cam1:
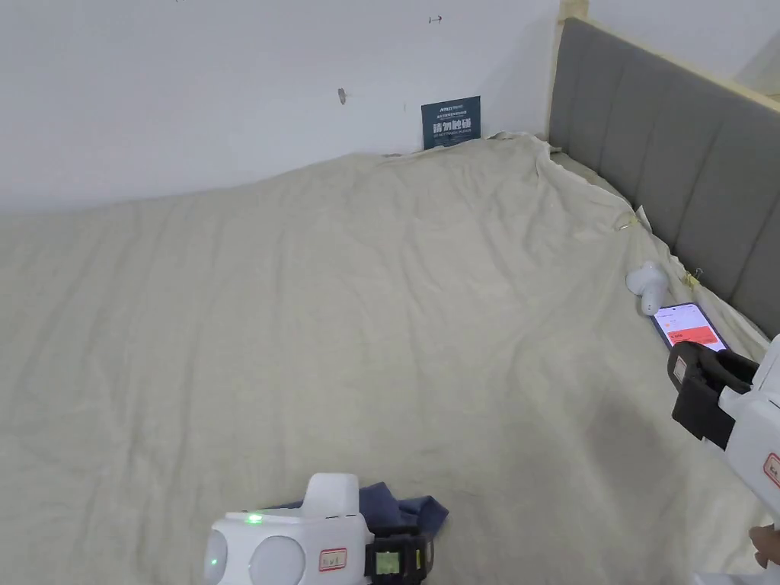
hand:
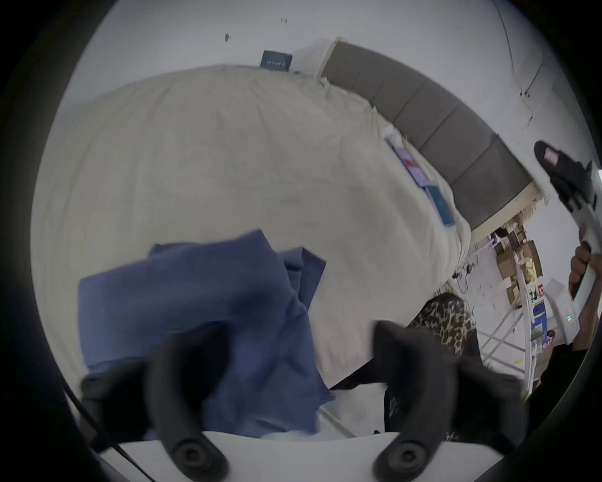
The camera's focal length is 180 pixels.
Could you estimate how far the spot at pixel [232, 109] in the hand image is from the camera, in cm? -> around 29.0 cm
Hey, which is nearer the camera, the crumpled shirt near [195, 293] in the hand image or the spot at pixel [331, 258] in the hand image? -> the crumpled shirt near [195, 293] in the hand image
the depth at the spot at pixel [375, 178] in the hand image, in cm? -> around 33.4 cm
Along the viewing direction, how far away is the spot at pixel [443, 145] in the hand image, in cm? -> around 39.5 cm
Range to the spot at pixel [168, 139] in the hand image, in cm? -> around 20.4 cm
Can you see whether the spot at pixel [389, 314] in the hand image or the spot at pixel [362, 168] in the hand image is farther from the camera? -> the spot at pixel [362, 168] in the hand image
